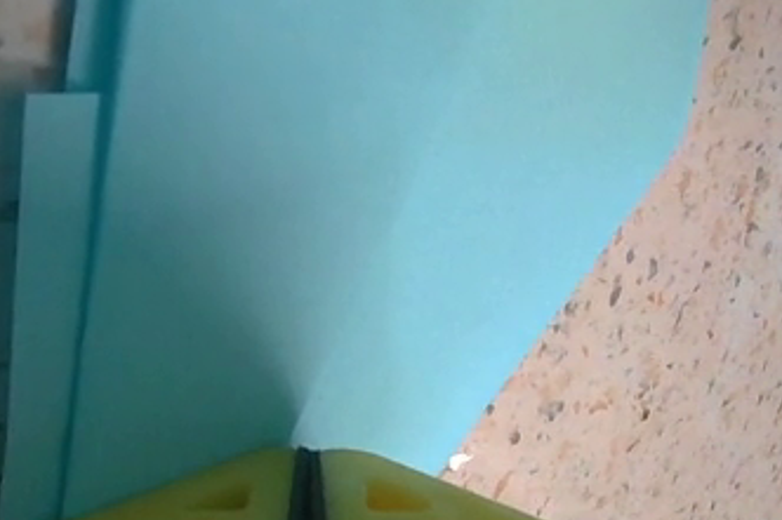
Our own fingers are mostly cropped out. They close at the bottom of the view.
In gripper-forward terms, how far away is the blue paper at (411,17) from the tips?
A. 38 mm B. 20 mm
B.

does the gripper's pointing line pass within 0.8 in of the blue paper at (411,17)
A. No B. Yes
A.

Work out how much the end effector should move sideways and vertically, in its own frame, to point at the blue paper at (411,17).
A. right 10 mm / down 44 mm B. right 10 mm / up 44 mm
B.

